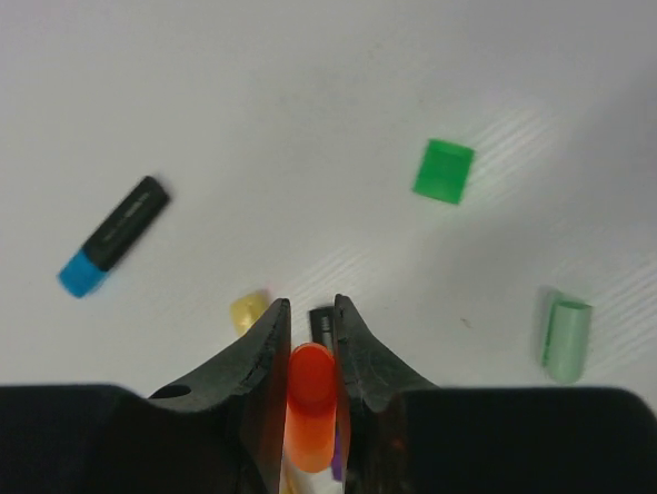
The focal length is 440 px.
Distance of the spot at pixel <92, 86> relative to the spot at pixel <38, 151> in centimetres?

I'd say 7.0cm.

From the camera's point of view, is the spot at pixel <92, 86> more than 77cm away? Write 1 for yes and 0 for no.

0

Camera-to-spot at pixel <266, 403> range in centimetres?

Around 7.6cm.

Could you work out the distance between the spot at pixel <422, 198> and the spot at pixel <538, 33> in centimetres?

Roughly 10.3cm in a straight line.

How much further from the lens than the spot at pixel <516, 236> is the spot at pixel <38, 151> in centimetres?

Looks like 9.7cm.

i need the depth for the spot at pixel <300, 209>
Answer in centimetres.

The spot at pixel <300, 209> sits about 27.2cm away.

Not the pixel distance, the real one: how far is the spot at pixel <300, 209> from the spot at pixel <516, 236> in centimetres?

Around 12.5cm.

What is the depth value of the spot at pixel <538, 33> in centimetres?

22.8cm, roughly.

